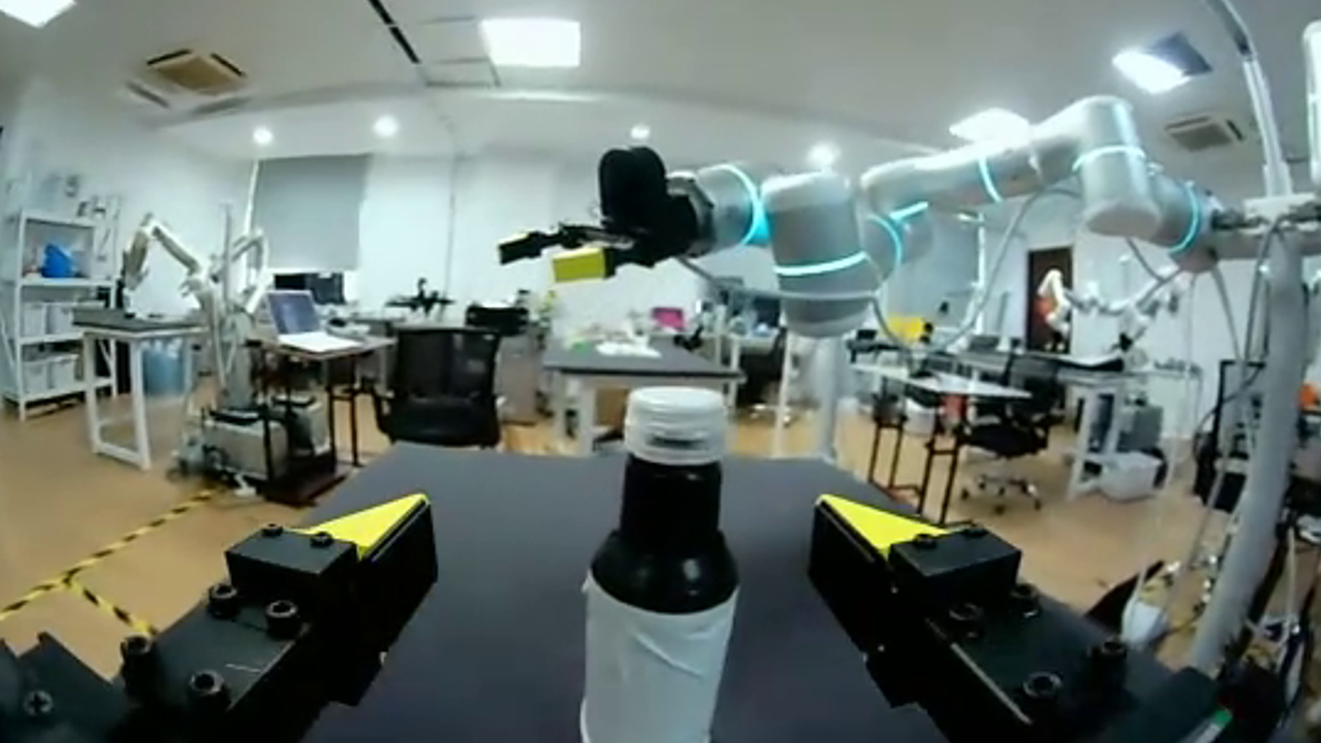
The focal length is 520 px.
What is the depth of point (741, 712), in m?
0.236
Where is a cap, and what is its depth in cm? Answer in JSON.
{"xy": [675, 424], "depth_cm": 18.1}
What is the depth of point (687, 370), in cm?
146.6
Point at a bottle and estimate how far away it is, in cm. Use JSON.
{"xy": [662, 576], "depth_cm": 17.2}
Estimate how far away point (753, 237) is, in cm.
54.6
